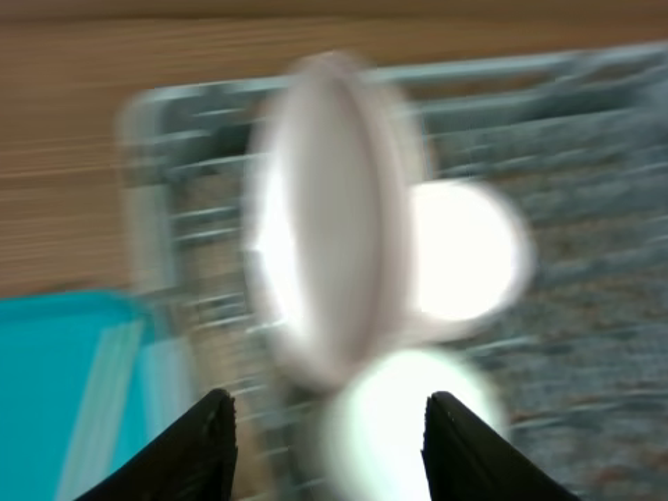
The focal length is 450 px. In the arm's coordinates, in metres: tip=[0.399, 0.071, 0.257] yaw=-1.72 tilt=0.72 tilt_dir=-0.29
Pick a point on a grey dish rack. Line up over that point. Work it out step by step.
Grey dish rack: at (618, 137)
Spot straight below the gripper: (288, 390)
Offset right in the image ≈ 0.295 m
Offset up in the image ≈ 0.222 m
Image right, in the arm's axes = (cos(yaw), sin(yaw)) = (cos(-1.72), sin(-1.72)) = (-0.149, -0.989)
Image up, in the arm's axes = (-sin(yaw), cos(yaw)) = (0.989, -0.149)
Move = offset right * image right + offset up * image up = 0.295 * (-0.149, -0.989) + 0.222 * (0.989, -0.149) = (0.176, -0.325) m
Target = tip + move = (0.399, 0.071) + (0.176, -0.325) = (0.575, -0.254) m
Length of the move = sqrt(0.176^2 + (-0.325)^2) = 0.370 m
Lined up before moving (within 0.02 m)? 0.370 >= 0.02, so no
